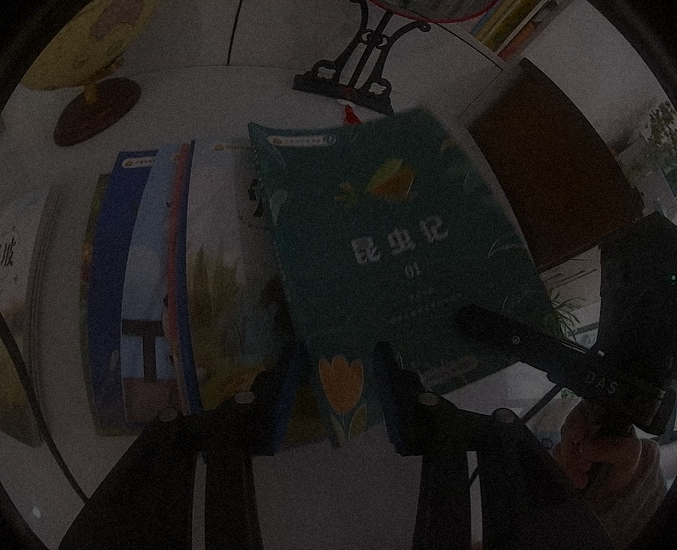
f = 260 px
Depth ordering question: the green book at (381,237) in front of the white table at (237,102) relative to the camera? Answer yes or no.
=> yes
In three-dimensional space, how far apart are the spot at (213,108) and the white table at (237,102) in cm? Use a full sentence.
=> Measured point to point, the spot at (213,108) and the white table at (237,102) are 3 cm apart.
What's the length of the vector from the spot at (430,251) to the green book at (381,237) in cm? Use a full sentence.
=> Between the spot at (430,251) and the green book at (381,237), the distance is 4 cm.
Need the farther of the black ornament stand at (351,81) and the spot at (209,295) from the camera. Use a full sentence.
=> From the camera's viewpoint, the farther of the black ornament stand at (351,81) and the spot at (209,295) is the black ornament stand at (351,81).
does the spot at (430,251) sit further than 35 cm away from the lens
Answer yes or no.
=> no
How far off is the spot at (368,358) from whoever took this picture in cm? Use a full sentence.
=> In this image, the depth of the spot at (368,358) is roughly 14 cm.
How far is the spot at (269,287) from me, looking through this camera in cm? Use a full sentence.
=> Measured from the camera, the spot at (269,287) is 15 cm away.
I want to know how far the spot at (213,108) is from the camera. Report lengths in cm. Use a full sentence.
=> The depth at the spot at (213,108) is 23 cm.
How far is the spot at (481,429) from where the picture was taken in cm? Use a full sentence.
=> The distance from the camera to the spot at (481,429) is 6 cm.
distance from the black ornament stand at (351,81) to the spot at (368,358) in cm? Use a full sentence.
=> Going straight from the black ornament stand at (351,81) to the spot at (368,358) covers 36 cm.
